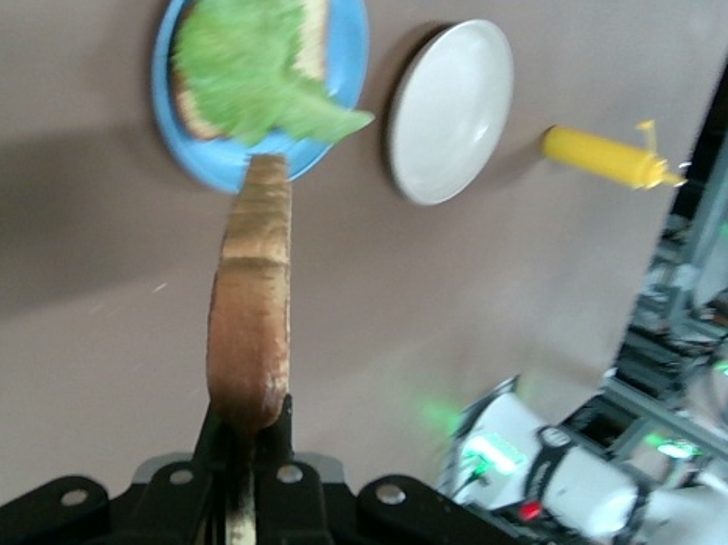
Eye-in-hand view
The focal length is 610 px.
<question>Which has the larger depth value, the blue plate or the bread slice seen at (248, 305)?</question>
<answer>The blue plate.</answer>
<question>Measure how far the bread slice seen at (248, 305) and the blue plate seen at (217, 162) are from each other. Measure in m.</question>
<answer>Roughly 0.336 metres.</answer>
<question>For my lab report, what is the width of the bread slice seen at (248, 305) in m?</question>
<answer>Roughly 0.019 metres.</answer>
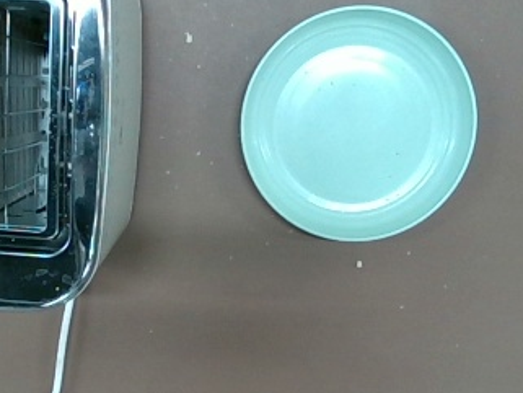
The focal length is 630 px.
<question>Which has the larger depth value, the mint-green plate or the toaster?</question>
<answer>The mint-green plate.</answer>
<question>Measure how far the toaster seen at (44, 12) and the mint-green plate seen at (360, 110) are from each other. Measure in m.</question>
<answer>Roughly 0.290 metres.</answer>
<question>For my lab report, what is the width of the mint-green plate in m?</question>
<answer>Roughly 0.198 metres.</answer>
